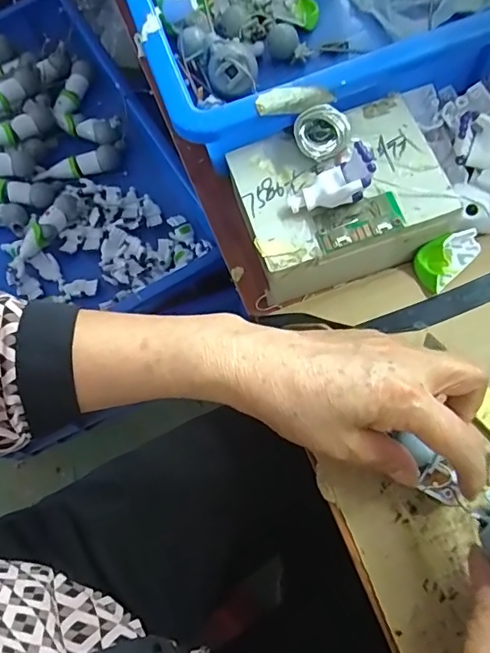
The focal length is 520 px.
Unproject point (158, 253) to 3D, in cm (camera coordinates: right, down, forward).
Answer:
(-11.7, -9.9, 70.4)

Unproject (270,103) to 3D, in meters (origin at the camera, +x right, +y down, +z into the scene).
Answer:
(0.015, -0.132, 0.310)

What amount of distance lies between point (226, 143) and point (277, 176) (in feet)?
0.128

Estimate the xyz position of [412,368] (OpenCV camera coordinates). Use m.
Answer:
(0.083, 0.021, 0.258)

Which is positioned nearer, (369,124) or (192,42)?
(369,124)

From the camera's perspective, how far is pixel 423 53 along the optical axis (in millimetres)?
313

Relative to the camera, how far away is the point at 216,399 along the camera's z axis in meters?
0.266

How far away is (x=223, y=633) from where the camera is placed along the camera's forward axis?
1.404 feet

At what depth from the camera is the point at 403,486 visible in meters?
0.303

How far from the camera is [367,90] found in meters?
0.323

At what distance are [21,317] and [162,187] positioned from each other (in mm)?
503

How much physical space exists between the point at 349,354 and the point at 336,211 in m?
0.096

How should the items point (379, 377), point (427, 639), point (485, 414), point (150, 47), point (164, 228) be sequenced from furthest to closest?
1. point (164, 228)
2. point (150, 47)
3. point (485, 414)
4. point (427, 639)
5. point (379, 377)

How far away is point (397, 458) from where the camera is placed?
28.0cm

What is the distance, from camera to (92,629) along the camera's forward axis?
1.014 ft

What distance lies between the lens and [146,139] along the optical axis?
742 mm

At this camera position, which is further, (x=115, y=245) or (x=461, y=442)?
(x=115, y=245)

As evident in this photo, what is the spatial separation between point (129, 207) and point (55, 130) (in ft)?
0.598

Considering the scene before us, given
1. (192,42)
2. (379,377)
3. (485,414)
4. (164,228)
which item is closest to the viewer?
(379,377)

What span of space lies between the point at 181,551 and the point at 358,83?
34.2 centimetres

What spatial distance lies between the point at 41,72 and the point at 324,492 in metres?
0.802

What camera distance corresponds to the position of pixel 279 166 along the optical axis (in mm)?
331

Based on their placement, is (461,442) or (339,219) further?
(339,219)
